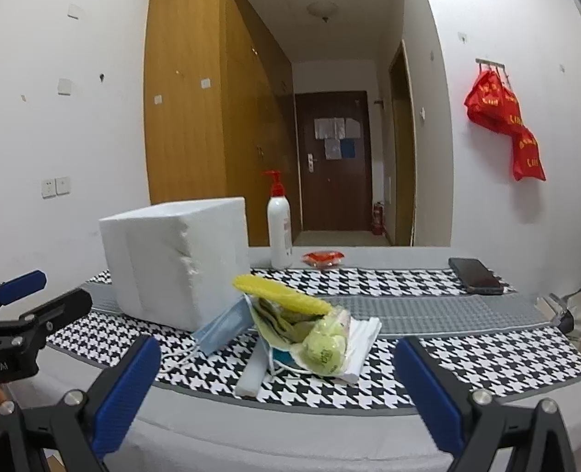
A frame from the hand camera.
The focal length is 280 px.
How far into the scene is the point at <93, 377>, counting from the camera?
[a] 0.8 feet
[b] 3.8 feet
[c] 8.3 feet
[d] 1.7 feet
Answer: [a]
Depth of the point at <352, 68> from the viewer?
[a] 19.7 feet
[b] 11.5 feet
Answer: [b]
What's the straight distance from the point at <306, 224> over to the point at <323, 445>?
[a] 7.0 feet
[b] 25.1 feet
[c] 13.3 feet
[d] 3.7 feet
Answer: [c]
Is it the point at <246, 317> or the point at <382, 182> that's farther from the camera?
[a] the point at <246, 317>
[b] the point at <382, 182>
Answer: [b]
